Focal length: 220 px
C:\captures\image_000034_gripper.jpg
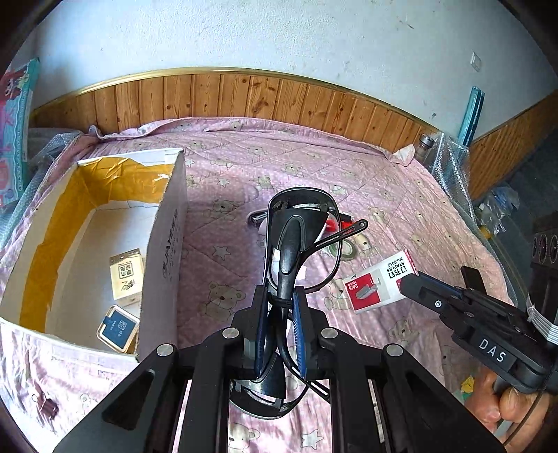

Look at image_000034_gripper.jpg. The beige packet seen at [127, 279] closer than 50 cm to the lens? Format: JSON {"estimate": true}
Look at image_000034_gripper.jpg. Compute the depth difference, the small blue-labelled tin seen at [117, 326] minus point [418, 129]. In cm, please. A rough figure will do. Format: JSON {"estimate_cm": -55}
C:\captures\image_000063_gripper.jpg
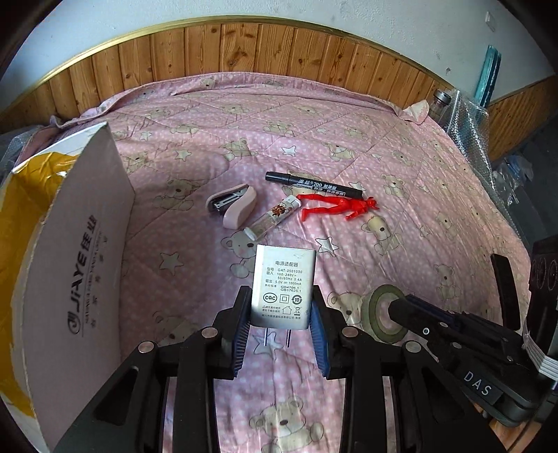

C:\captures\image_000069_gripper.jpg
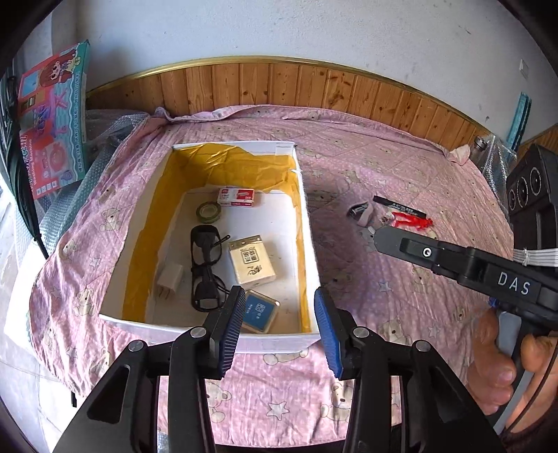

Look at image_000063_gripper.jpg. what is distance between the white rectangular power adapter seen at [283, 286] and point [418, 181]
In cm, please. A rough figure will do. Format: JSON {"estimate_cm": 41}
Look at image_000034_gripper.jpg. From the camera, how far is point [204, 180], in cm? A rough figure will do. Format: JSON {"estimate_cm": 44}
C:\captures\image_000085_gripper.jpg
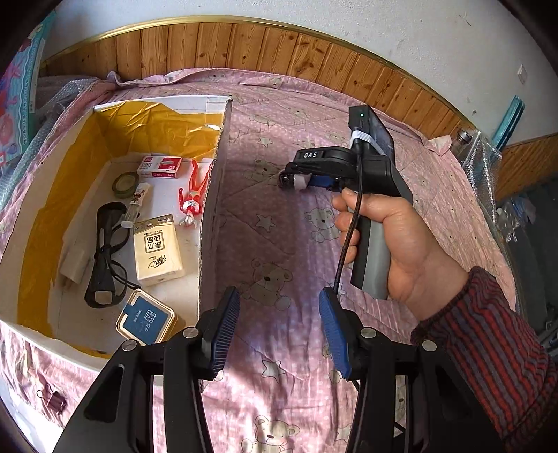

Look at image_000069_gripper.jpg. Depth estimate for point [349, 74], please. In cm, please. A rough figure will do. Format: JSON {"estimate_cm": 51}
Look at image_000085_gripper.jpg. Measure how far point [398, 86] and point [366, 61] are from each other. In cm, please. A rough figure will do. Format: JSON {"estimate_cm": 15}
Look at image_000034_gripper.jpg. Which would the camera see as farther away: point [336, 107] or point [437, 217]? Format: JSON {"estimate": "point [336, 107]"}
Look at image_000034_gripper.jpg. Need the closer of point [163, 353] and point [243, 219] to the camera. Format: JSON {"estimate": "point [163, 353]"}
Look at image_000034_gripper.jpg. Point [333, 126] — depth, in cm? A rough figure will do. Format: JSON {"estimate_cm": 69}
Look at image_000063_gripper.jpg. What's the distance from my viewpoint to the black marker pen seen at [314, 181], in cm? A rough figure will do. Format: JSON {"estimate_cm": 28}
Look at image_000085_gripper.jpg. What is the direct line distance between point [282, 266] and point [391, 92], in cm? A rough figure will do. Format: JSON {"estimate_cm": 70}
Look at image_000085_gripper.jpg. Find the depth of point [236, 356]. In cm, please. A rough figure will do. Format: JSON {"estimate_cm": 19}
